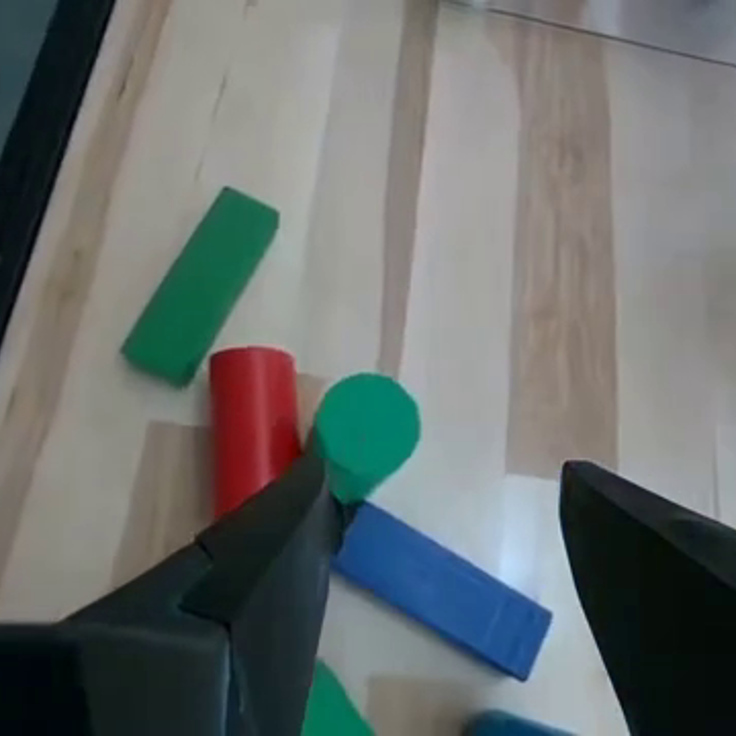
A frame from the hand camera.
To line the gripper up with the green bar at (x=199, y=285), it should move 8 cm left and 0 cm up.
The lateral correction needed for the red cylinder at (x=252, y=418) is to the left.
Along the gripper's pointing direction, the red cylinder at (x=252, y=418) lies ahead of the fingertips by 10 cm.
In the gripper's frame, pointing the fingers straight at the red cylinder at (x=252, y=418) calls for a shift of 5 cm left and 3 cm down.
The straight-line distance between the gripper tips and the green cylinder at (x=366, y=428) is 8 cm.
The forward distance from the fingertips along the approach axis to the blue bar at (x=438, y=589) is 8 cm.
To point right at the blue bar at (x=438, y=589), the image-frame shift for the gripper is down.
